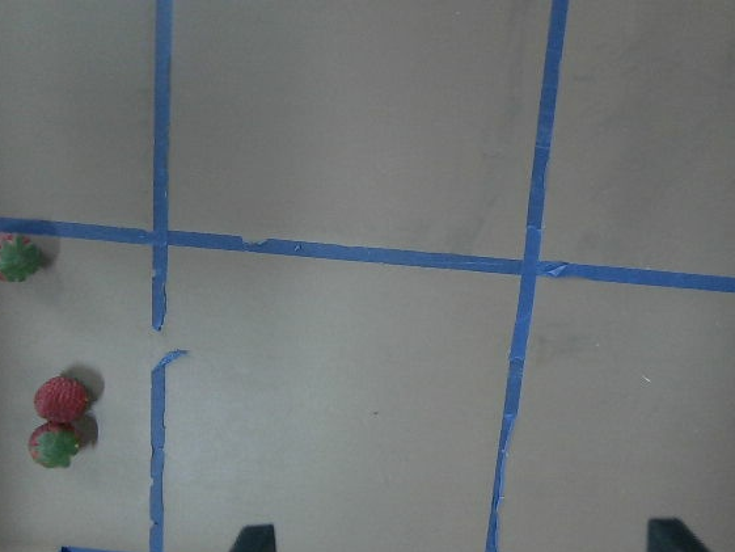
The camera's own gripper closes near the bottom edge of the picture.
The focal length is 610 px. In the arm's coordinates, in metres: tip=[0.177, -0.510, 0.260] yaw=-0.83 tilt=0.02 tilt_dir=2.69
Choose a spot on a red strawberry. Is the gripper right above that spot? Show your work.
Red strawberry: at (62, 399)
Spot straight below the gripper: (440, 360)
Error right in the image: about -0.252 m
Error up in the image: about -0.019 m
Image right, in the arm's axes = (cos(yaw), sin(yaw)) = (cos(-0.83), sin(-0.83)) = (0.675, -0.738)
Image up, in the arm's axes = (-sin(yaw), cos(yaw)) = (0.738, 0.675)
Move = error right * image right + error up * image up = -0.252 * (0.675, -0.738) + (-0.019) * (0.738, 0.675) = (-0.184, 0.173) m
Target = tip + move = (0.177, -0.510) + (-0.184, 0.173) = (-0.007, -0.337) m
Length of the move = sqrt((-0.184)^2 + 0.173^2) = 0.253 m
Lined up (within 0.02 m)? 0.253 >= 0.02, so no
